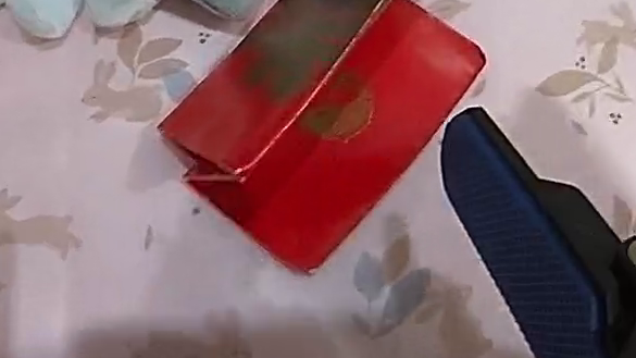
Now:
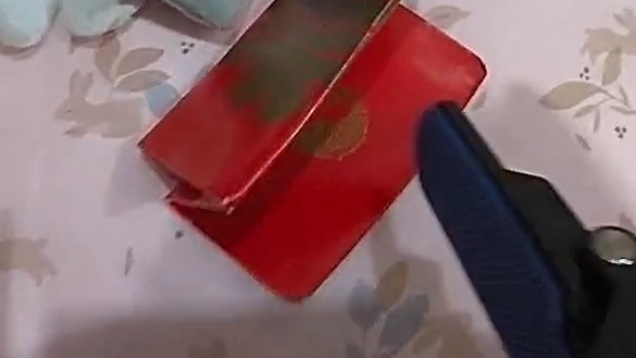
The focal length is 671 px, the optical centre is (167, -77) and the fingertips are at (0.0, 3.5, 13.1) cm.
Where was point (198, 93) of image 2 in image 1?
[214, 79]
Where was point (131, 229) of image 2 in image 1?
[151, 206]
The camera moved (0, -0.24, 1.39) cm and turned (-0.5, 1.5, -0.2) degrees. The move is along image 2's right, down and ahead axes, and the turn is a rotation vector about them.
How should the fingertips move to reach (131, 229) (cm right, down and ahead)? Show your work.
In image 1: (151, 206)
Lens distortion: too large to triangulate
Estimated depth ≈ 15.8 cm
Right of the camera ≈ -0.9 cm
Down from the camera ≈ 7.8 cm
From the fingertips = (right, down, depth) - fingertips = (-0.9, 7.8, 15.8) - (0.0, 3.5, 13.1) = (-0.9, 4.3, 2.7) cm
Would closing now pinch that exact spot? no
